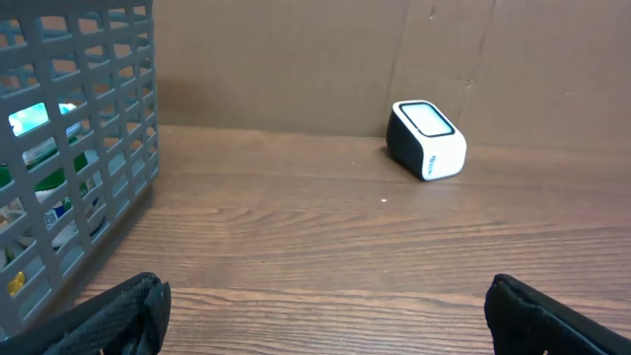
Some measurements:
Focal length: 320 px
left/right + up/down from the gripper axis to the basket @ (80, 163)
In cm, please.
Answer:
Move 18.6 cm left and 2.7 cm down.
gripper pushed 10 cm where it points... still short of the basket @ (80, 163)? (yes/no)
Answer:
yes
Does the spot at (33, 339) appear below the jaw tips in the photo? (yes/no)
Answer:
Yes.
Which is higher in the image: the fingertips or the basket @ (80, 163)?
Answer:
In the image, the basket @ (80, 163) appears higher than the fingertips.
